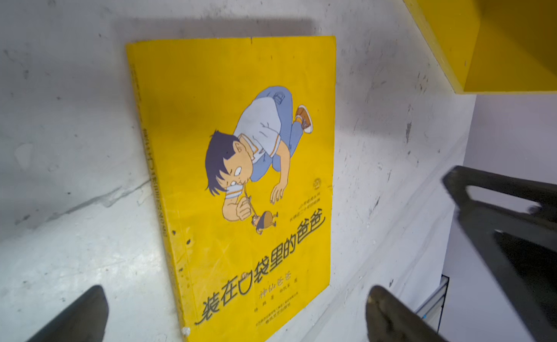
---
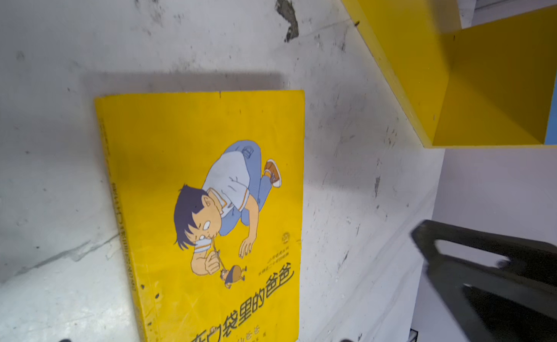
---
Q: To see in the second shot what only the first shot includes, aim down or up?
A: down
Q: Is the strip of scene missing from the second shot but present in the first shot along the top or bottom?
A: bottom
